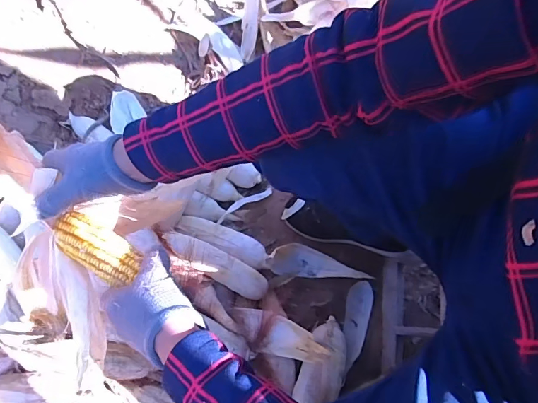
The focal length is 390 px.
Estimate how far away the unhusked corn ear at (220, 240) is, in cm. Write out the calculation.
Edges: (180, 218), (266, 259)
Real size ≈ 17.5 cm
Size in the image = √((266 − 180)² + (259 − 218)²) = 95 px
Distance = focal length × real size / size in the image = 390 × 17.5 / 95 = 71.8 cm
